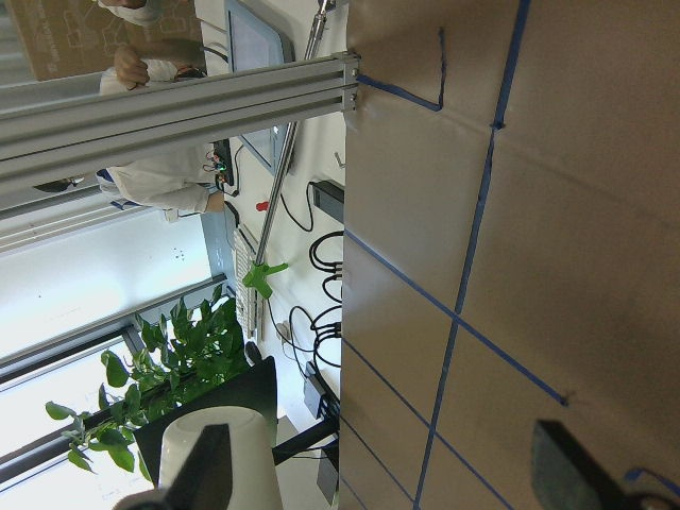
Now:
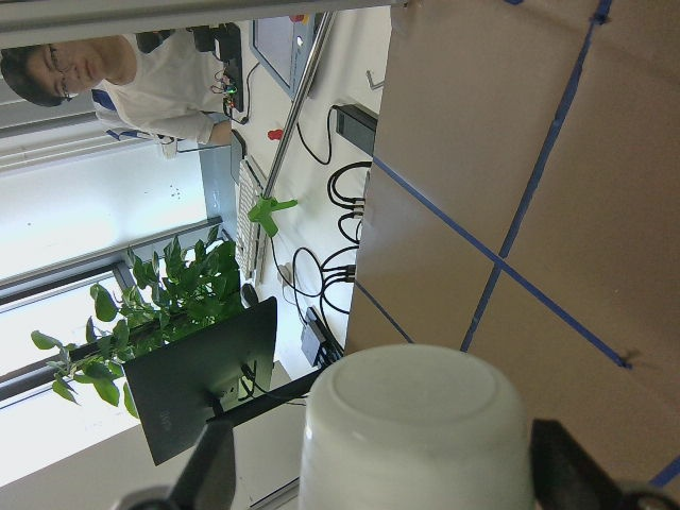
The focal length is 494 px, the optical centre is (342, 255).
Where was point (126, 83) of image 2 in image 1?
[127, 164]
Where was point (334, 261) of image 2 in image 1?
[323, 320]
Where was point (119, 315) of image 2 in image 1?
[130, 379]
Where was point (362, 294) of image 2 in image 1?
[350, 350]
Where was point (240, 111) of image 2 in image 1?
[231, 185]
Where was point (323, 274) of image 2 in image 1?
[316, 331]
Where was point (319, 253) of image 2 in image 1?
[311, 311]
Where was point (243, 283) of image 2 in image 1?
[246, 341]
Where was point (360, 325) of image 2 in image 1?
[351, 378]
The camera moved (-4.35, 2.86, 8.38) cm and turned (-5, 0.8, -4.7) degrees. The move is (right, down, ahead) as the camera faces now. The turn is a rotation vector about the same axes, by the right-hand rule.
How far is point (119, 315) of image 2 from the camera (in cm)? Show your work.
Match in image 1: (130, 379)
Lens distortion: small
Corrected for the turn = (130, 379) rotated by (5, -0.8, 4.7) degrees = (118, 317)
Disparity in y = 317 - 315 = 2 px, too small to triangulate
Estimated depth ≈ 292.2 cm
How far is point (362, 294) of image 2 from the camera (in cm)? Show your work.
Match in image 1: (350, 350)
Lens distortion: small
Corrected for the turn = (350, 350) rotated by (5, -0.8, 4.7) degrees = (337, 306)
Disparity in x = 337 - 362 = -25 px
Pixels from centre = 337 - 342 = -5 px
Depth = (focal length · move right - pixels from centre · move ahead) / disparity = (494 · (-4.35) - (-5) · 8.38) / (-25) = (-2148.9 - (-41.9)) / (-25) = -2107 / (-25) = 84.3 cm
